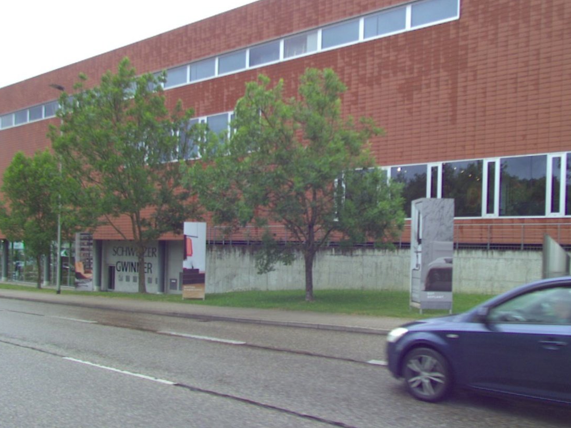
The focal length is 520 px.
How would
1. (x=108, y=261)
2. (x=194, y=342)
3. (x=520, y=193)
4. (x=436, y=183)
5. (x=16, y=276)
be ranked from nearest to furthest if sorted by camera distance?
(x=194, y=342) < (x=436, y=183) < (x=520, y=193) < (x=108, y=261) < (x=16, y=276)

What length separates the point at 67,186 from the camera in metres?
22.6

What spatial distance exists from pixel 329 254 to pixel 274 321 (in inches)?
447

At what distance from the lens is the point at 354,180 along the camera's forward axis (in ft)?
54.3

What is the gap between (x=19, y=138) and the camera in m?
46.4

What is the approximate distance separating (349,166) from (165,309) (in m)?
7.88

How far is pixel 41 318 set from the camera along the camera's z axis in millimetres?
15211

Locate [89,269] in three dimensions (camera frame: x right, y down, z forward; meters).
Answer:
(-10.28, 2.84, 26.98)

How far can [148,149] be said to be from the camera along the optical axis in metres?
22.2

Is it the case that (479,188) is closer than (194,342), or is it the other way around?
(194,342)

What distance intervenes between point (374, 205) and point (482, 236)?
897 cm

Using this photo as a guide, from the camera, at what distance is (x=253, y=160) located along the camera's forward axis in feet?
56.1

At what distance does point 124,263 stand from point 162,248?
540cm

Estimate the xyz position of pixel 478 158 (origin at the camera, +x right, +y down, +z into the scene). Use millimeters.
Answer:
(8399, -2329, 23055)

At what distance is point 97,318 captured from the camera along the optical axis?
50.2 ft

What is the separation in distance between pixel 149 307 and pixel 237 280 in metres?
10.0

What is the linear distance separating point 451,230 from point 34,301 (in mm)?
18631

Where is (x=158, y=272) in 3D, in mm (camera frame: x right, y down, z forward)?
(-8986, 4013, 36491)

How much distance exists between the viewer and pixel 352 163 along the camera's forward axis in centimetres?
1616

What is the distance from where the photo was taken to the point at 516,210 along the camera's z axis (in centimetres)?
2706

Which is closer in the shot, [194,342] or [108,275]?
[194,342]

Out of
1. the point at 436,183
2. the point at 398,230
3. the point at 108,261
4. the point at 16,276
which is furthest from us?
the point at 16,276

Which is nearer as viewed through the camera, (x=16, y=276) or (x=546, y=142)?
(x=546, y=142)
